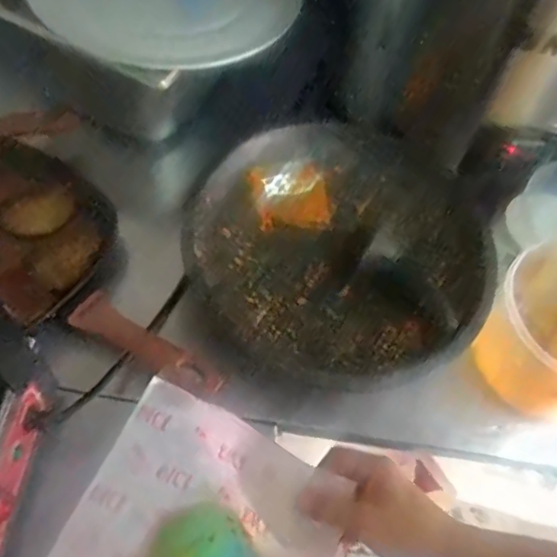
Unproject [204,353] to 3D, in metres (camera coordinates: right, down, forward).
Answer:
(-0.075, 0.077, 0.586)

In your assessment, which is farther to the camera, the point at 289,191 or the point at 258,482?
the point at 289,191

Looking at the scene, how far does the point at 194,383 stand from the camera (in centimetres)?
58.5

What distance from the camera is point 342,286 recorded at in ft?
2.161

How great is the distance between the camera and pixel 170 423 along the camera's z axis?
58.8cm

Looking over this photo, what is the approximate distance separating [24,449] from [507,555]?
40.6 cm

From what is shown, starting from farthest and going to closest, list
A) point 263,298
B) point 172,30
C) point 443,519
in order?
1. point 172,30
2. point 263,298
3. point 443,519

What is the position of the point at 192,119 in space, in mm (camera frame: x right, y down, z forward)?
(-117, -217, 781)

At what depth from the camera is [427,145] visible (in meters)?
0.759

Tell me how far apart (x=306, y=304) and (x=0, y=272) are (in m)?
0.341

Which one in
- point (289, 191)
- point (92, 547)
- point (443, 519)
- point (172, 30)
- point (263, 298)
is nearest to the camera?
point (443, 519)

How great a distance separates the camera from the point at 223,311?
584 mm

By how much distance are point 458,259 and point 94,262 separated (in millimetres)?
421

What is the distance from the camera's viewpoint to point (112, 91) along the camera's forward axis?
29.85 inches

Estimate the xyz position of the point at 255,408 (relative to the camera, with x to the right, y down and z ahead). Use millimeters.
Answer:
(-23, 135, 593)

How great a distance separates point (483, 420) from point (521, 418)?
0.042 meters

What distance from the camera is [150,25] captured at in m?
0.921

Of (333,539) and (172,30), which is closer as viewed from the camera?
(333,539)

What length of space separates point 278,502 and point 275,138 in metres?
0.418

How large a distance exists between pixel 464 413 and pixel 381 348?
150mm

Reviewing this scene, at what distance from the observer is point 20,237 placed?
0.660 metres

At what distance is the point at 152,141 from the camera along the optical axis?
79.5 centimetres
